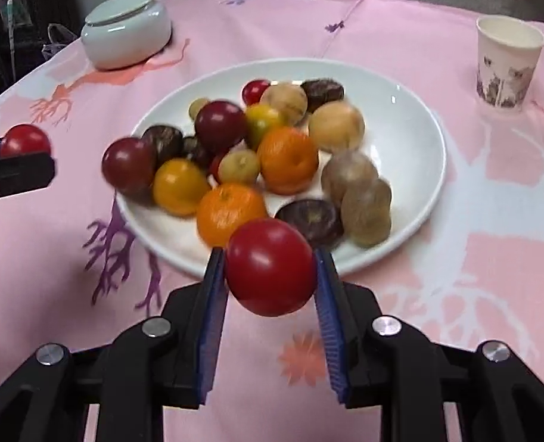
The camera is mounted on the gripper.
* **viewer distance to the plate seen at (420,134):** 27 cm.
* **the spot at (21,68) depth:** 127 cm.
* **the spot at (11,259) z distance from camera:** 26 cm.
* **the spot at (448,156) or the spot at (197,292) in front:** The spot at (197,292).
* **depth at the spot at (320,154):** 29 cm.
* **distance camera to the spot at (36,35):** 113 cm.
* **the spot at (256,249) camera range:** 11 cm.
